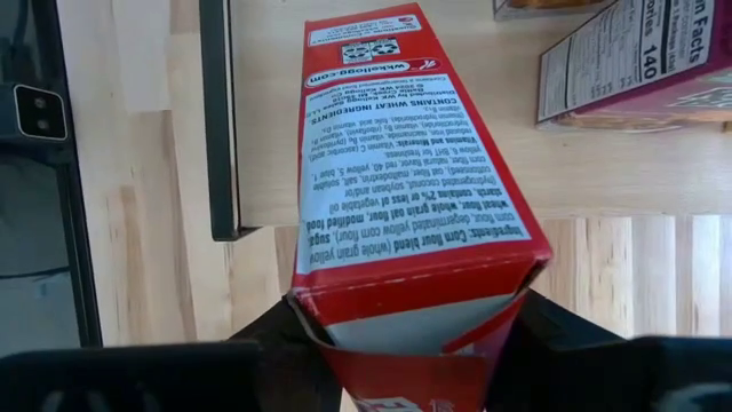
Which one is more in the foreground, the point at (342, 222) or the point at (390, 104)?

point at (342, 222)

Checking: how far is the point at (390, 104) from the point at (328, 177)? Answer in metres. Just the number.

0.025

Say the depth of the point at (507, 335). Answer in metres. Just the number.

0.067

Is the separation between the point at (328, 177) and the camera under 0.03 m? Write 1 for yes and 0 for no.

0

